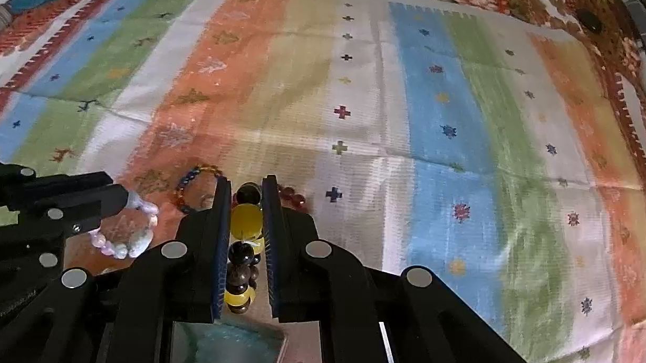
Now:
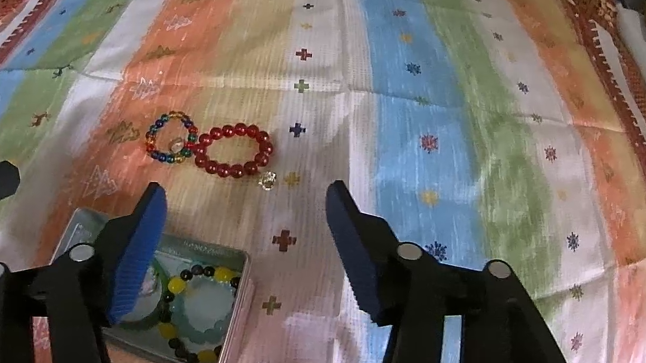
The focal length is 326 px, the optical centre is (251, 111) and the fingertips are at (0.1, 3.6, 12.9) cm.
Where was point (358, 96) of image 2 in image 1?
[396, 161]
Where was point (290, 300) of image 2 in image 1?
out of view
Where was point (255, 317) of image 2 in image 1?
out of view
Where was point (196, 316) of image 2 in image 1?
out of view
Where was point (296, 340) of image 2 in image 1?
out of view
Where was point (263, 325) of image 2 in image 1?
out of view
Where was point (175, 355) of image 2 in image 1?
out of view
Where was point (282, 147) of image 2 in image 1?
[318, 213]
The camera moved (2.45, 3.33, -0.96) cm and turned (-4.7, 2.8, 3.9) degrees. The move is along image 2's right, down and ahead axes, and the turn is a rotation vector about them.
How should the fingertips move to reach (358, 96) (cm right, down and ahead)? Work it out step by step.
In image 1: (396, 161)
Lens distortion: too large to triangulate
Estimated depth ≈ 34.2 cm
Right of the camera ≈ 11.8 cm
Down from the camera ≈ -1.7 cm
Offset = (right, down, depth) − fingertips = (11.8, -1.7, 34.2) − (0.1, 3.6, 12.9) = (11.7, -5.3, 21.3) cm
Between the fingers? no
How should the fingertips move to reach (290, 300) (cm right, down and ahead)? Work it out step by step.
In image 1: out of view, so can't triangulate
Estimated depth ≈ 21.7 cm
Right of the camera ≈ 3.0 cm
Down from the camera ≈ 14.5 cm
Offset = (right, down, depth) − fingertips = (3.0, 14.5, 21.7) − (0.1, 3.6, 12.9) = (2.9, 10.9, 8.8) cm
Between the fingers? no
